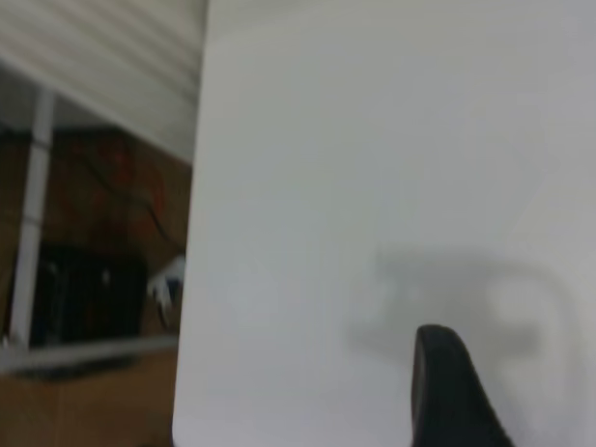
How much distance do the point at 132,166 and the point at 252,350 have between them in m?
1.321

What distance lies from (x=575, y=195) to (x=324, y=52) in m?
0.294

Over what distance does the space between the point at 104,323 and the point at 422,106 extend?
1.240 meters

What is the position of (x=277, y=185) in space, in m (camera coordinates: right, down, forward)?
(-0.022, -0.041, 0.637)

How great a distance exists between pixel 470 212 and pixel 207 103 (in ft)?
1.054

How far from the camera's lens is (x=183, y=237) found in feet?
5.648

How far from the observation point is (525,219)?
0.544 meters

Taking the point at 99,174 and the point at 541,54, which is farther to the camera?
the point at 99,174

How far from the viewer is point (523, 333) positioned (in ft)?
1.734

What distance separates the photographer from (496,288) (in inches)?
21.38

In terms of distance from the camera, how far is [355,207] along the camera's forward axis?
1.976 feet

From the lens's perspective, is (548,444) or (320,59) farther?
(320,59)

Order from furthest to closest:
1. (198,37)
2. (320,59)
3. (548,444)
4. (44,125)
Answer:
(44,125) > (198,37) > (320,59) > (548,444)

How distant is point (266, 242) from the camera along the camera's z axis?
63.0cm

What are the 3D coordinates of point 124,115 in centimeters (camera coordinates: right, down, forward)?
(-24.6, -15.3, 84.9)

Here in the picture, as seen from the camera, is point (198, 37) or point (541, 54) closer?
point (541, 54)

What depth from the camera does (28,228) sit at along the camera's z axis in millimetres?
1181

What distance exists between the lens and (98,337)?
1566mm

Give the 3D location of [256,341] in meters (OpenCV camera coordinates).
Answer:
(-0.043, 0.123, 0.615)

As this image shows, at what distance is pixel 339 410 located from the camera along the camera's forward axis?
574 mm

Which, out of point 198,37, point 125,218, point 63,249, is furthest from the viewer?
point 125,218

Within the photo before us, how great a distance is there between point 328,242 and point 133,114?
0.405 meters

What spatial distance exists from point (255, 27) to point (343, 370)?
39.1cm
